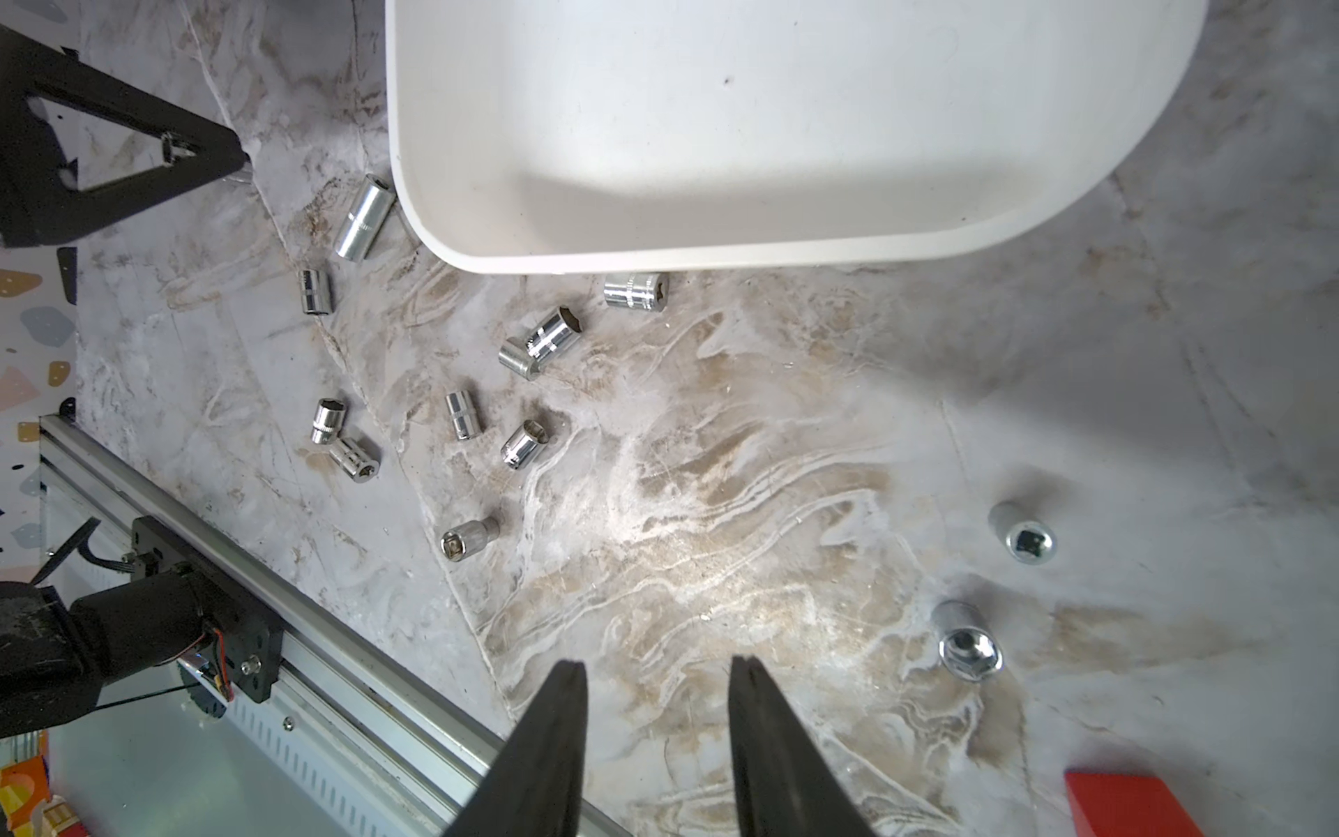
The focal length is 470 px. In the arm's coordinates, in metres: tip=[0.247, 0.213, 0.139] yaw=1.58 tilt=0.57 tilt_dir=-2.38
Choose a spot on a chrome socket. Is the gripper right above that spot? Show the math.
Chrome socket: pixel (374, 201)
Spot straight below the gripper: (775, 523)
Offset right in the image ≈ -0.226 m
Offset up in the image ≈ 0.153 m
Image right, in the arm's axes = (cos(yaw), sin(yaw)) = (cos(1.58), sin(1.58)) = (-0.009, 1.000)
Image up, in the arm's axes = (-sin(yaw), cos(yaw)) = (-1.000, -0.009)
Move = offset right × image right + offset up × image up = -0.226 × (-0.009, 1.000) + 0.153 × (-1.000, -0.009) = (-0.151, -0.227) m
New position = tip + move = (0.247, 0.213) + (-0.151, -0.227) = (0.096, -0.014) m
Length of the move = √((-0.151)² + (-0.227)²) = 0.273 m
Lined up (within 0.02 m)? 0.273 ≥ 0.02, so no
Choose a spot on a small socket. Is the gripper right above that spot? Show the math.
Small socket: pixel (360, 466)
Spot straight below the gripper: (775, 523)
Offset right in the image ≈ -0.250 m
Offset up in the image ≈ 0.009 m
Image right, in the arm's axes = (cos(yaw), sin(yaw)) = (cos(1.58), sin(1.58)) = (-0.009, 1.000)
Image up, in the arm's axes = (-sin(yaw), cos(yaw)) = (-1.000, -0.009)
Move = offset right × image right + offset up × image up = -0.250 × (-0.009, 1.000) + 0.009 × (-1.000, -0.009) = (-0.007, -0.250) m
New position = tip + move = (0.247, 0.213) + (-0.007, -0.250) = (0.240, -0.037) m
Length of the move = √((-0.007)² + (-0.250)²) = 0.250 m
Lined up (within 0.02 m)? 0.250 ≥ 0.02, so no
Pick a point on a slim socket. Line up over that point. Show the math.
Slim socket: pixel (527, 440)
Spot straight below the gripper: (775, 523)
Offset right in the image ≈ -0.121 m
Offset up in the image ≈ 0.030 m
Image right, in the arm's axes = (cos(yaw), sin(yaw)) = (cos(1.58), sin(1.58)) = (-0.009, 1.000)
Image up, in the arm's axes = (-sin(yaw), cos(yaw)) = (-1.000, -0.009)
Move = offset right × image right + offset up × image up = -0.121 × (-0.009, 1.000) + 0.030 × (-1.000, -0.009) = (-0.029, -0.121) m
New position = tip + move = (0.247, 0.213) + (-0.029, -0.121) = (0.218, 0.092) m
Length of the move = √((-0.029)² + (-0.121)²) = 0.124 m
Lined up to begin with (within 0.02 m)? 0.124 ≥ 0.02, so no
